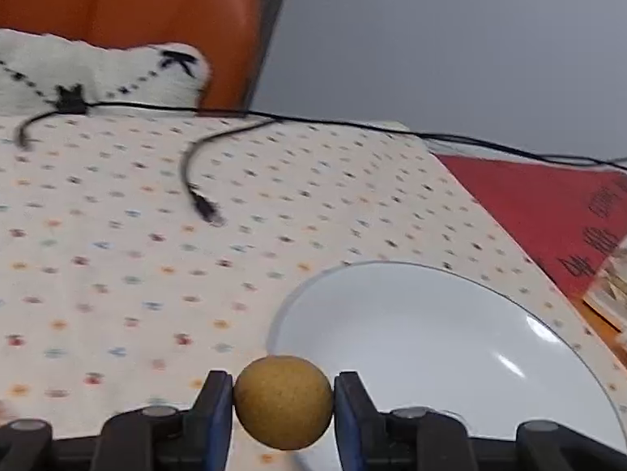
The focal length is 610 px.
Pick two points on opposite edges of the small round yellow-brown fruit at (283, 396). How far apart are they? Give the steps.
Real size ≈ 2.4 cm
Edges: (283, 356), (283, 450)
Apparent size = 450 - 356 = 94 px
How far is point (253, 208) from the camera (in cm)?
42.7
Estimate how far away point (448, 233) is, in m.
0.482
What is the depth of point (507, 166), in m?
0.660
